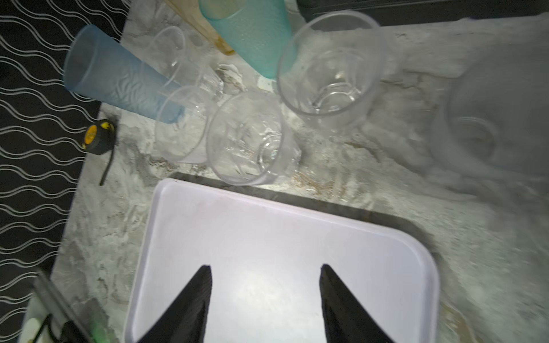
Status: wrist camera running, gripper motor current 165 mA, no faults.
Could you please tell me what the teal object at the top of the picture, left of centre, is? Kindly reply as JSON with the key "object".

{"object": "cup"}

How far is the yellow-black tape measure at <98, 136> away from the tall blue tumbler at <119, 80>?

7.7 inches

Please report the distance between the lens and the surface at <87, 240>.

15.9 inches

How far is the teal tumbler at <255, 32> from me, looking through this camera?

7.7 inches

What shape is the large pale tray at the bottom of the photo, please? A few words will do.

Rectangular with rounded corners.

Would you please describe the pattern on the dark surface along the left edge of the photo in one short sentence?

It has pale wavy lines on a black background.

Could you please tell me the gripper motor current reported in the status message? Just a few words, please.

165 mA

